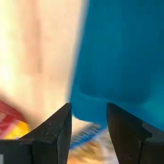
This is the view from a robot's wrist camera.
up or down in the picture so the gripper points at the blue-and-yellow packet located at (85, 137)
In this camera frame, the fingers aim at the blue-and-yellow packet located at (85, 137) once they move down.
How far in front of the tool tip does the blue-and-yellow packet located at (85, 137) sit along the tool axis, ignoring sideways offset? A rough figure will do.
The forward offset of the blue-and-yellow packet located at (85, 137) from the gripper's fingertips along the approach axis is 81 mm.
